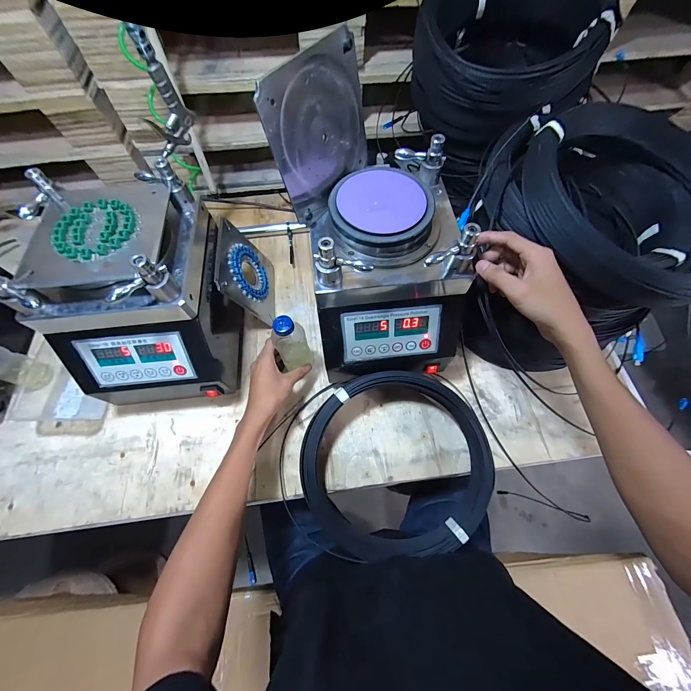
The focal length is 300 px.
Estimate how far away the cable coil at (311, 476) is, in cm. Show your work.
Endpoints: (300, 467), (495, 467)
Physical size ≈ 32.4 cm
Size in pixels = 495 - 300 = 195 px
Depth = focal length · physical size / size in pixels = 300 · 32.4 / 195 = 49.8 cm
